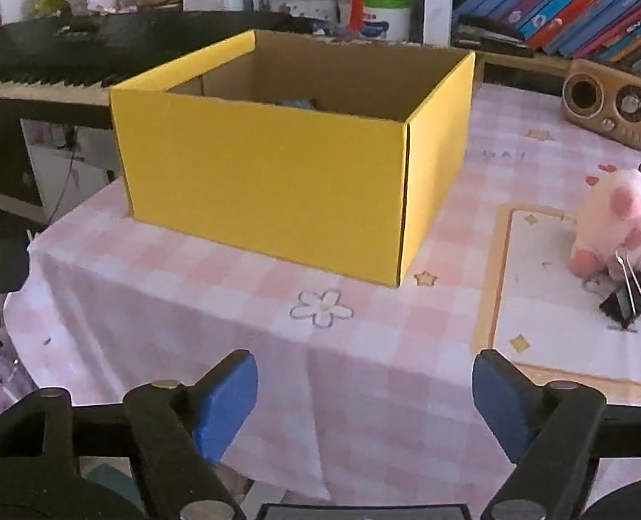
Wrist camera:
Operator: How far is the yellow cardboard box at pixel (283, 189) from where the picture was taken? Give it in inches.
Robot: 13.7
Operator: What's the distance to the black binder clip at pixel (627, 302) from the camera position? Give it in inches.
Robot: 12.3
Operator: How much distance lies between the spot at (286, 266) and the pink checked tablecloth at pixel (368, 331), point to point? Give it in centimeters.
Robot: 8.6
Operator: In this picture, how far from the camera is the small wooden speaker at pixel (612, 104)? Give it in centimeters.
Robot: 54.7
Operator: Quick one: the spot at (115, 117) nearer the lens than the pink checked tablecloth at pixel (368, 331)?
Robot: no
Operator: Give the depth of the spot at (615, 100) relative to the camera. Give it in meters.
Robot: 0.544
